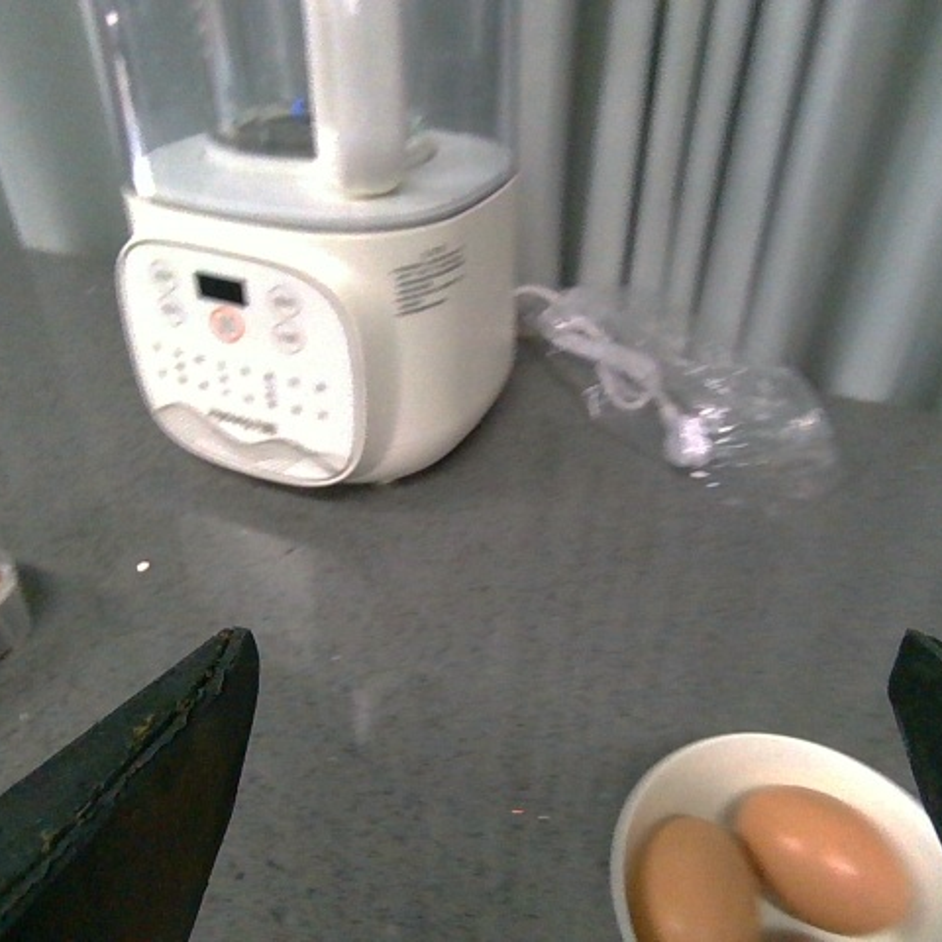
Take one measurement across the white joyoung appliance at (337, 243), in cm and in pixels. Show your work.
Actual size ≈ 23.2 cm
Opposite edges: (128, 243), (513, 243)
Size in the image = 513 − 128 = 385 px
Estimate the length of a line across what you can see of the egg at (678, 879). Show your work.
Actual size ≈ 4.7 cm
Opposite edges: (628, 879), (756, 879)
Size in the image = 756 − 628 = 128 px
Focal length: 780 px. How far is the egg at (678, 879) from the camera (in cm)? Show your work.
Distance from the camera = focal length × actual size / size in the image = 780 × 4.7 / 128 = 28.6 cm
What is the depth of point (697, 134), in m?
0.56
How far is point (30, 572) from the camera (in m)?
0.46
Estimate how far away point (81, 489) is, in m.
0.53
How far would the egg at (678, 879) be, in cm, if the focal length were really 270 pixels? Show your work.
Distance from the camera = focal length × actual size / size in the image = 270 × 4.7 / 128 = 9.9 cm
